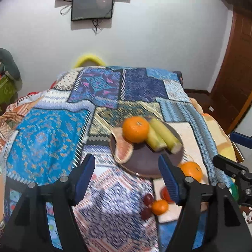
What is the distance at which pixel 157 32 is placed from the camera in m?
0.99

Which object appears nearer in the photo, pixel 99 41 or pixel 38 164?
pixel 38 164

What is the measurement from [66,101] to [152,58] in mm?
1240

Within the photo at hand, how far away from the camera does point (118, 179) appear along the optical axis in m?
0.24

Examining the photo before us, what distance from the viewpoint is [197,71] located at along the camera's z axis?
4.903ft

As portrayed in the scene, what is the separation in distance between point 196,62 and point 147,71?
1.38 meters

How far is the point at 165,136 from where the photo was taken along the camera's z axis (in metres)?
0.29

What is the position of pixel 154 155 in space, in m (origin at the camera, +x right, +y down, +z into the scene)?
(0.070, 0.073, 0.285)

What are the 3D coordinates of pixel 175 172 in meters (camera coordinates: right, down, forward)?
(0.039, 0.037, 0.084)

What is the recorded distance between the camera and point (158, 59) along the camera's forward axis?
1.27 m

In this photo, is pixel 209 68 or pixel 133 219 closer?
pixel 133 219

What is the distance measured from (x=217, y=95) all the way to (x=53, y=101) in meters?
2.29

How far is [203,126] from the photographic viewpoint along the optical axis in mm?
376

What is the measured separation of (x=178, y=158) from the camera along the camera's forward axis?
0.886 ft

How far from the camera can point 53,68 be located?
3.346 ft

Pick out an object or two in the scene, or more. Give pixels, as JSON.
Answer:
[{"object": "brown wooden door", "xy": [243, 68]}]

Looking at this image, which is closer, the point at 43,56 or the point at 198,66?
the point at 43,56

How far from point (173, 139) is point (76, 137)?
9.66 inches
